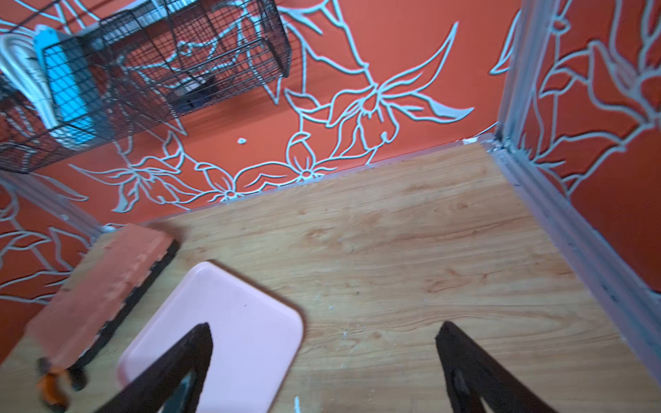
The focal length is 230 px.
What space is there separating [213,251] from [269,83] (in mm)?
370

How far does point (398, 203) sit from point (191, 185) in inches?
21.95

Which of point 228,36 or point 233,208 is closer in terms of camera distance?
point 228,36

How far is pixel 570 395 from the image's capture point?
248mm

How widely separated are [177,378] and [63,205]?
970 mm

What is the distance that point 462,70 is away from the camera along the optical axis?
0.456 m

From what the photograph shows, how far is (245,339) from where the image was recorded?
38.2cm

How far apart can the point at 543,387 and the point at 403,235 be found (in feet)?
0.751

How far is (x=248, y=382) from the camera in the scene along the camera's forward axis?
34.1cm

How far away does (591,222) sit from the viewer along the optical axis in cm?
34.5

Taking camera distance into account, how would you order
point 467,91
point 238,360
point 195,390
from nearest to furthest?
point 195,390 → point 238,360 → point 467,91

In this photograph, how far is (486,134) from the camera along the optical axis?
1.760 ft

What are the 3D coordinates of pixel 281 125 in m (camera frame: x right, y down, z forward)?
(-0.112, -0.174, 0.533)

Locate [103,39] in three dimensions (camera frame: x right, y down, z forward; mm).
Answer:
(-386, -265, 382)

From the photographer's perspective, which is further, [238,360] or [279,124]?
[279,124]

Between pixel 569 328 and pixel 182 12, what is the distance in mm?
686

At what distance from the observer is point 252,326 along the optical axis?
1.281ft

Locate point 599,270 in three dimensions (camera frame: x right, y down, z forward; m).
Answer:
(0.353, 0.078, 0.318)

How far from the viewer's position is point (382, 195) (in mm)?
490

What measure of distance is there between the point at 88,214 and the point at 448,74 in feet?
3.510

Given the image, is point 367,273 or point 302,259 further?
point 302,259

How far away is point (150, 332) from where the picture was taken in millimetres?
447

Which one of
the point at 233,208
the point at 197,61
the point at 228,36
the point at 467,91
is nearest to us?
the point at 228,36
